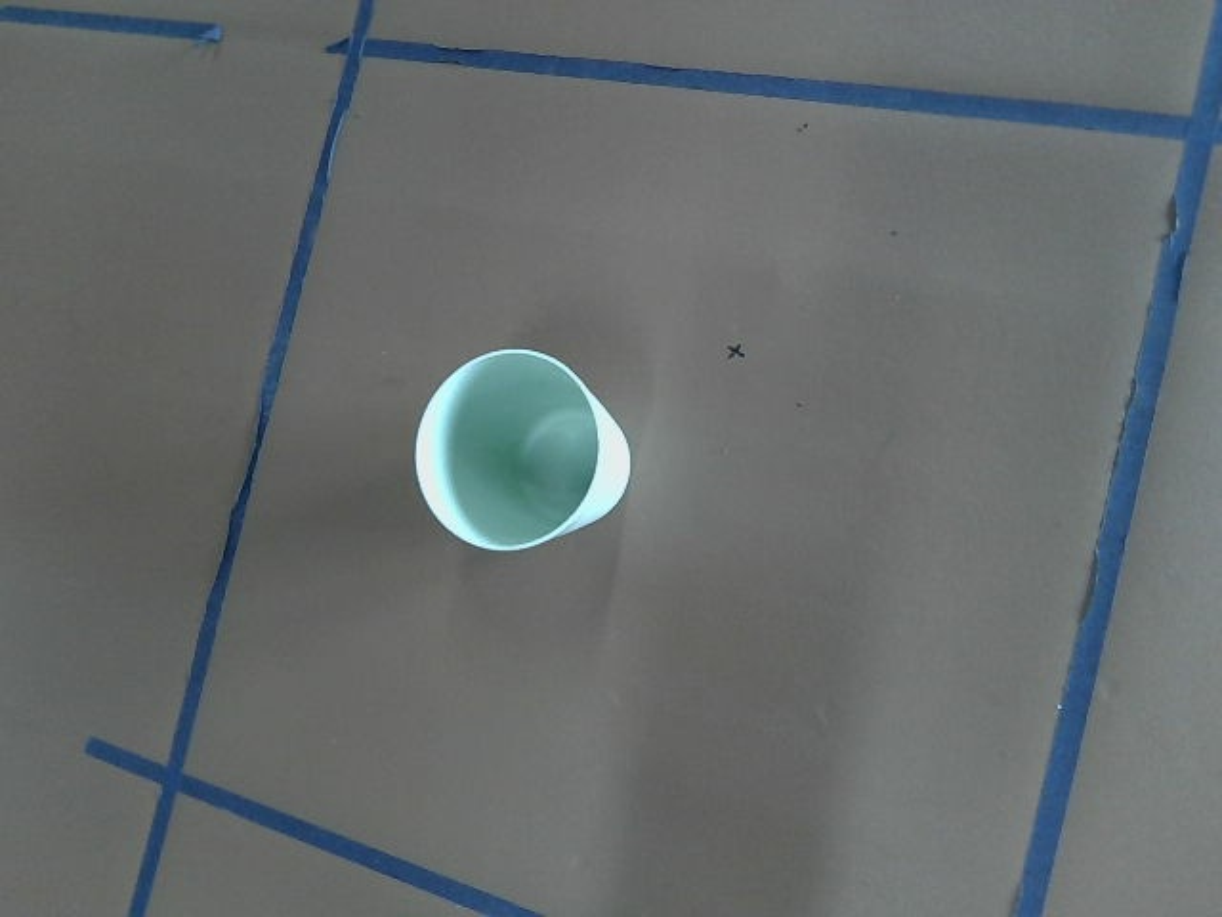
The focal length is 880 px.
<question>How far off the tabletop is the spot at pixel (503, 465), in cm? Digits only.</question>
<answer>1.6</answer>
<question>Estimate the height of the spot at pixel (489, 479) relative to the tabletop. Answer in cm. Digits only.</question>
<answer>2.8</answer>
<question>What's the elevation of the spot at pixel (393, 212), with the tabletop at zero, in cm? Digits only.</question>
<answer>0.0</answer>
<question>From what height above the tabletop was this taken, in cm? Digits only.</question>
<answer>39.2</answer>
